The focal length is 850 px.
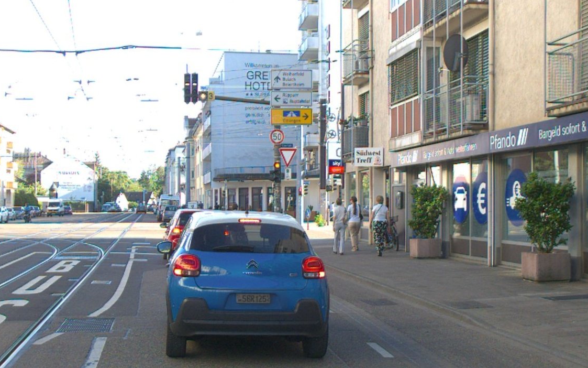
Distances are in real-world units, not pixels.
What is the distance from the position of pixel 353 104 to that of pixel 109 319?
22.6 metres

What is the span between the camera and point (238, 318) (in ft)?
26.6

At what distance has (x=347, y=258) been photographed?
2353 cm

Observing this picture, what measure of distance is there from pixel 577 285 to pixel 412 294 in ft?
9.69

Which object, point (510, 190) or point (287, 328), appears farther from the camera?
point (510, 190)

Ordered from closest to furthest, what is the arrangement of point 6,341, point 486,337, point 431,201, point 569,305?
point 6,341
point 486,337
point 569,305
point 431,201

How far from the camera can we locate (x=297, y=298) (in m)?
8.22

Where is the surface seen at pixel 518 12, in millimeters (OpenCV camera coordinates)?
(4842, -3520, 18426)

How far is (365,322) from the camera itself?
11992mm

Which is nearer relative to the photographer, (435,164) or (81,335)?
(81,335)

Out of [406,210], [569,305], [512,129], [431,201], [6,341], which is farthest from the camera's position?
[406,210]

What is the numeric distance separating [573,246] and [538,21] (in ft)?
14.9

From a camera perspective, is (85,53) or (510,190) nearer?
(510,190)

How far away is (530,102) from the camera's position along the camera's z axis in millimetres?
17763

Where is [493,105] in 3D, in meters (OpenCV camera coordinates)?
(4.56, -1.71, 19.48)

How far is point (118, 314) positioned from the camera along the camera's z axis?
476 inches

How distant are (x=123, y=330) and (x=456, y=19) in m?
13.0

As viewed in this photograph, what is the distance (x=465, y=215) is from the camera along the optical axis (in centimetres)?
2159

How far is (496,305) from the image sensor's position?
42.1 feet

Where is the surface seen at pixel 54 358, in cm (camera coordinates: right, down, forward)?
(-244, 169, 852)

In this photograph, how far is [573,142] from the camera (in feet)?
51.6

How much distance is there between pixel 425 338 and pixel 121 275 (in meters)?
10.4

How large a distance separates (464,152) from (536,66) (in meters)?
3.24
